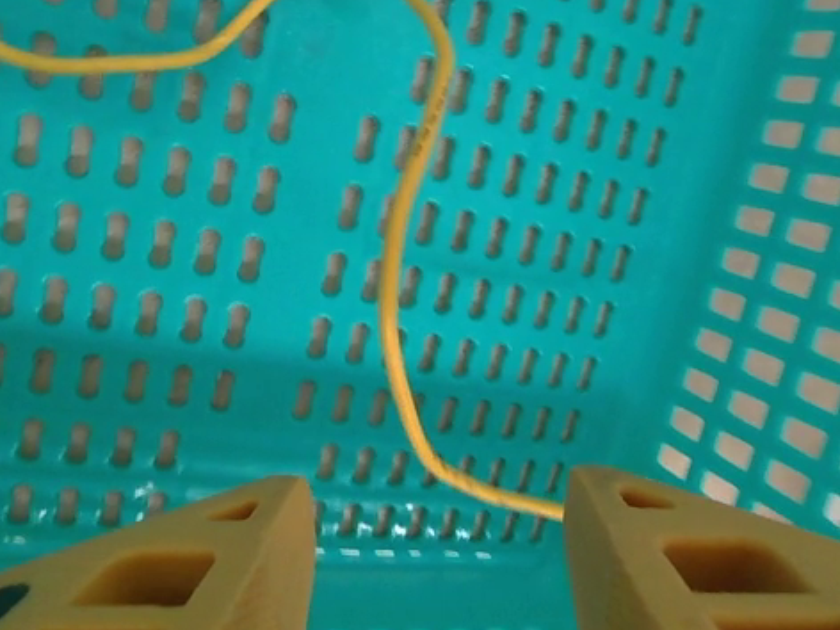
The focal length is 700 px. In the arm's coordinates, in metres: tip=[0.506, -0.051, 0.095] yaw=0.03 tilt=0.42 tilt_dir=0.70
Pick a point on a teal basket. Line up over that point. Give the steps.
Teal basket: pixel (705, 258)
Going straight down, the gripper lands at: (332, 342)
Offset right in the image ≈ 0.093 m
Offset up in the image ≈ 0.015 m
Image right, in the arm's axes = (cos(yaw), sin(yaw)) = (cos(0.03), sin(0.03)) = (1.000, 0.030)
Image up, in the arm's axes = (-sin(yaw), cos(yaw)) = (-0.030, 1.000)
Move = offset right × image right + offset up × image up = 0.093 × (1.000, 0.030) + 0.015 × (-0.030, 1.000) = (0.093, 0.018) m
Goal = tip + move = (0.506, -0.051) + (0.093, 0.018) = (0.599, -0.033) m
Length of the move = √(0.093² + 0.018²) = 0.095 m
Lined up to begin with (within 0.02 m)? 0.095 ≥ 0.02, so no
